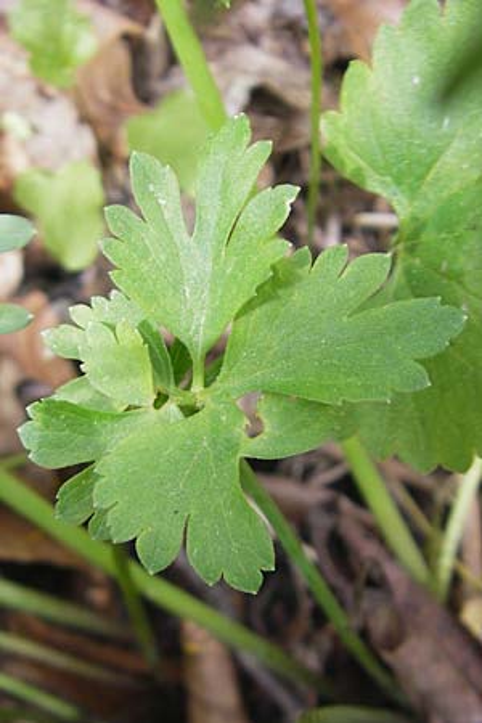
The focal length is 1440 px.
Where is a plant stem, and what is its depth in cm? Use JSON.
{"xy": [315, 580], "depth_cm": 18.0}
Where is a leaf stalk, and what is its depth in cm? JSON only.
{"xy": [386, 511], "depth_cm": 20.4}
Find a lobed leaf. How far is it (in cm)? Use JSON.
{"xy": [214, 245], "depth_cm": 15.4}
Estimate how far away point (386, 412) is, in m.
0.17
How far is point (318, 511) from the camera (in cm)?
22.9
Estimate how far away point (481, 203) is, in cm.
16.0
